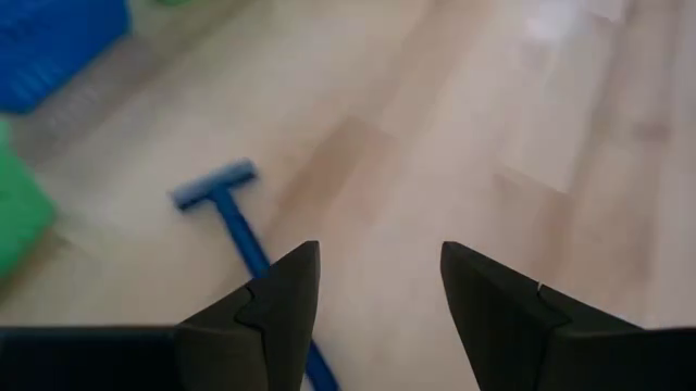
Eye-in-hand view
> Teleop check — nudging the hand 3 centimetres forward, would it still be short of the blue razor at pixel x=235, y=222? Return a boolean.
true
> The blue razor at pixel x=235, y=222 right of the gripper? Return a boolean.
false
